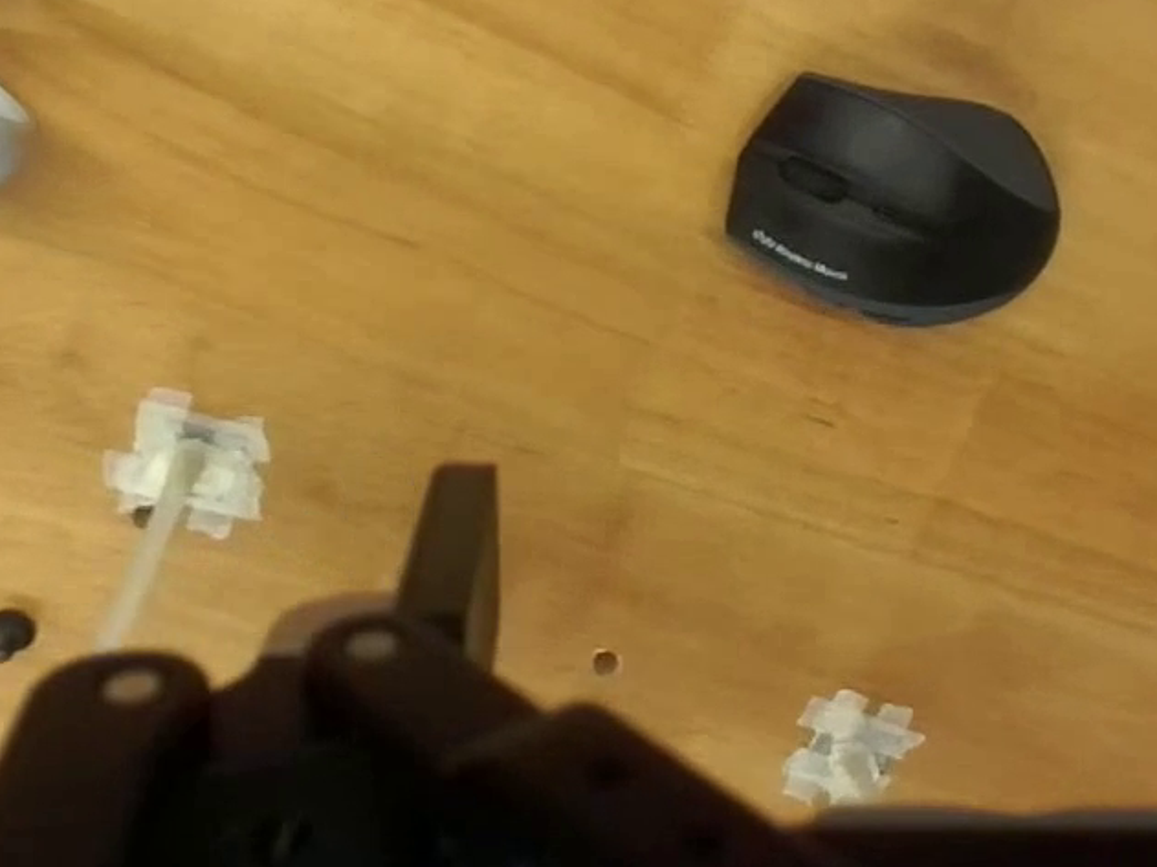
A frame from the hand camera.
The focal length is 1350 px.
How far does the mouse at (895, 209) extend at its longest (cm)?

approx. 9.7cm

